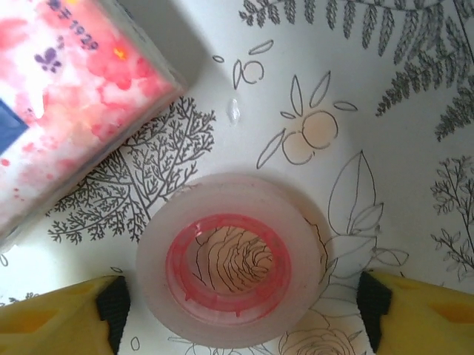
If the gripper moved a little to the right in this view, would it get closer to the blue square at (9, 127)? No.
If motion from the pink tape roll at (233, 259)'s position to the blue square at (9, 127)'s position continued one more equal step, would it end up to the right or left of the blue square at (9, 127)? Left.
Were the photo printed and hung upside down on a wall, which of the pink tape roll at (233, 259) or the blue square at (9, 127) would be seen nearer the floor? The blue square.
